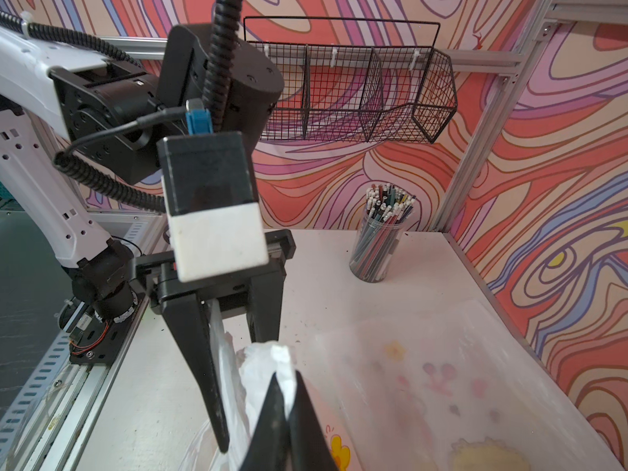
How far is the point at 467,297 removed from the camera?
60.4 centimetres

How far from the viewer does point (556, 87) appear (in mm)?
528

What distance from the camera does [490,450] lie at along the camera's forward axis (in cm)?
39.9

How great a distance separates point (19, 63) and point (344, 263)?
56.8 cm

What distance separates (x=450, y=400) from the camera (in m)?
0.438

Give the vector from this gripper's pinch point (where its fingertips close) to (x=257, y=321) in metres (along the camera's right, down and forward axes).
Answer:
(-0.026, 0.000, 0.069)

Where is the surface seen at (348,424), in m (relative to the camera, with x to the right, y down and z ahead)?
(0.047, 0.257, 0.392)

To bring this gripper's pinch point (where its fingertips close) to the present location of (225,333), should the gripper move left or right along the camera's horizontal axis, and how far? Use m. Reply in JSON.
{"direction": "left", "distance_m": 0.043}

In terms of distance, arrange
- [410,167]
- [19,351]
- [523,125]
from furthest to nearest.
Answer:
1. [410,167]
2. [523,125]
3. [19,351]

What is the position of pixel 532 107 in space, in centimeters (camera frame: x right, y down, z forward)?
(42.4, -23.5, 57.2)

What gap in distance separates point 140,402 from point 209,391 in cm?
34.0

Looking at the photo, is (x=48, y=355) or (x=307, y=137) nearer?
(x=48, y=355)

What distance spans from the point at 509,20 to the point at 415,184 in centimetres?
33.0

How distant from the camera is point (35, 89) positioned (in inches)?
7.23

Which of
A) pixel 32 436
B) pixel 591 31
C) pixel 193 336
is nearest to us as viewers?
pixel 193 336

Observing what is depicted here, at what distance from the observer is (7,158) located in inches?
10.51

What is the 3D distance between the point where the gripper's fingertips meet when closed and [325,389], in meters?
0.373

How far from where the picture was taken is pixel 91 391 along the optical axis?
1.200ft

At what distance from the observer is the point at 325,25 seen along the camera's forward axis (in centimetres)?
50.2

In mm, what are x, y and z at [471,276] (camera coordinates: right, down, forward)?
(357, 87, 654)

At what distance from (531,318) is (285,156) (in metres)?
0.599

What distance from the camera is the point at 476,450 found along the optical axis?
0.395 metres

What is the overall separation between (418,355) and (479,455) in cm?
13.6

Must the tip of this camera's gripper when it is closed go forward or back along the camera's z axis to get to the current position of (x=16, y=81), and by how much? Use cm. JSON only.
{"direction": "forward", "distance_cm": 9.3}

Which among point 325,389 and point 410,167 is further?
point 410,167

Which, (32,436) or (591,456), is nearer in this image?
(32,436)

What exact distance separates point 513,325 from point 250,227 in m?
0.675
